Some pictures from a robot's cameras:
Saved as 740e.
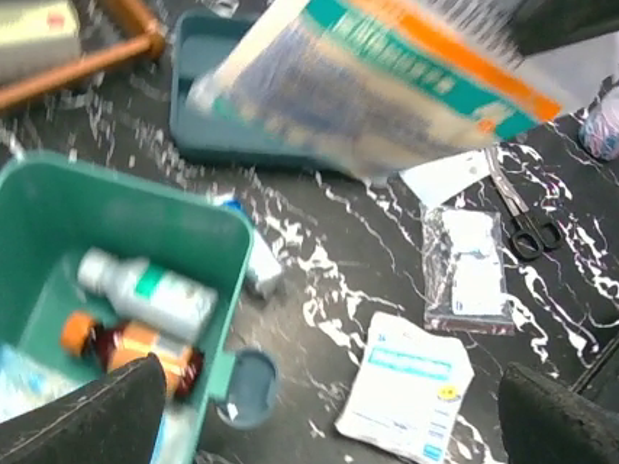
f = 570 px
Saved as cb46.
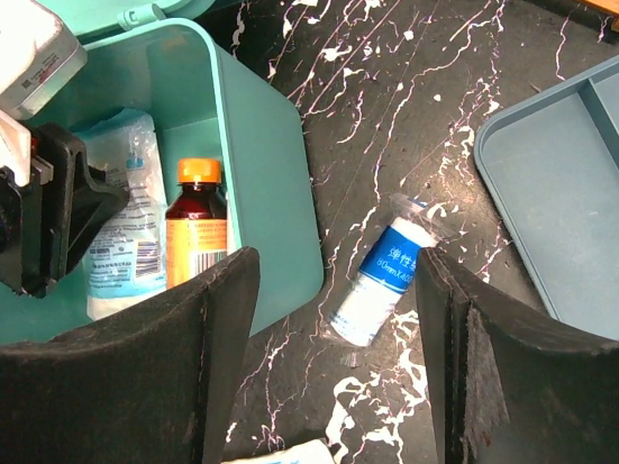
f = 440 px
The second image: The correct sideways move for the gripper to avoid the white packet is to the right.
